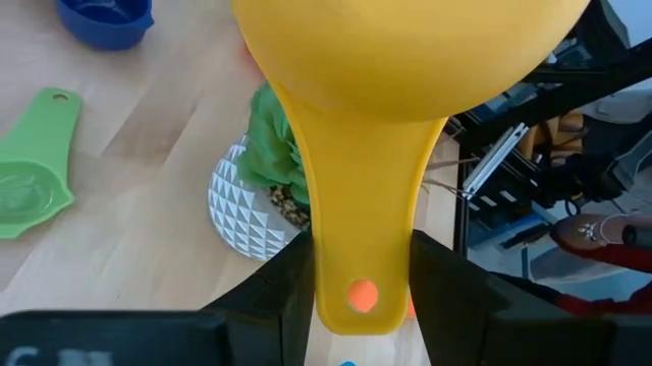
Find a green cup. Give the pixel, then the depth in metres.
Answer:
(30, 183), 0.241 metres

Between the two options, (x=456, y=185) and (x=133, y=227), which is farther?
(x=456, y=185)

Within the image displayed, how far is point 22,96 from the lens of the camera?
269mm

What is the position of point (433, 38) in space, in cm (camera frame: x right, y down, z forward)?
(1.9, -2.7, 6.0)

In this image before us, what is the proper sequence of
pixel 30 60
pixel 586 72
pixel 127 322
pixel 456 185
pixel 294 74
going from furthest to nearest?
pixel 456 185
pixel 586 72
pixel 30 60
pixel 294 74
pixel 127 322

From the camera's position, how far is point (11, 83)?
0.878 ft

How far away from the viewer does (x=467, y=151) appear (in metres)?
0.62

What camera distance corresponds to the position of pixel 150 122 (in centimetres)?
32.0

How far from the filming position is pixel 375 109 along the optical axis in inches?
2.87

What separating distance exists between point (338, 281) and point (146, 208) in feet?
0.85

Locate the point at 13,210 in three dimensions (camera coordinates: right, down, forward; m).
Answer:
(-0.222, 0.017, 0.230)

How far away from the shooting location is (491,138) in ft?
1.94

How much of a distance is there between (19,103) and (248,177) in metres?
0.21

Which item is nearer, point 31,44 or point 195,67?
point 31,44

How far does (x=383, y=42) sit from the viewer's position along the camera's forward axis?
0.198 feet

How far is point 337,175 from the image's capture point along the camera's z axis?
91 mm

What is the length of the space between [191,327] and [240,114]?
1.205 feet

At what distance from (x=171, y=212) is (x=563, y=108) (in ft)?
1.85
